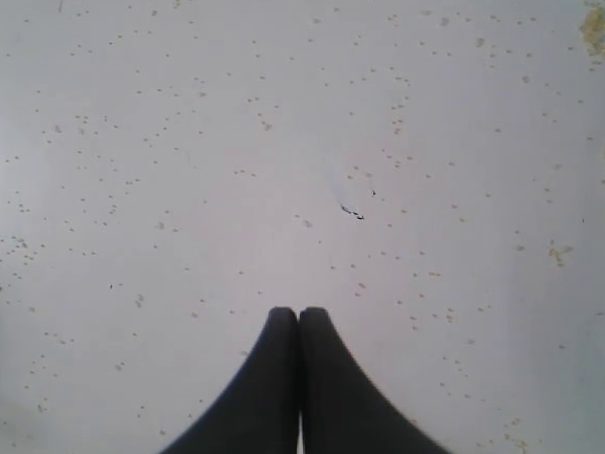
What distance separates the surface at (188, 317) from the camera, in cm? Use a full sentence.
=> From the lens, the surface at (188, 317) is about 32.2 cm away.
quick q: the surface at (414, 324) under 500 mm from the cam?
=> Yep.
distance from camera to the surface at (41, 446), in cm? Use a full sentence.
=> The surface at (41, 446) appears at a camera distance of 34.8 cm.
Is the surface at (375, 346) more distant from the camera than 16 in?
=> Nope.
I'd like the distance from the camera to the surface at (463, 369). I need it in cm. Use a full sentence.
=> The surface at (463, 369) appears at a camera distance of 27.4 cm.
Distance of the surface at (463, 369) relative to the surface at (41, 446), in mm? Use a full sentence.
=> In the real scene, the surface at (41, 446) and the surface at (463, 369) are separated by 277 mm, point to point.
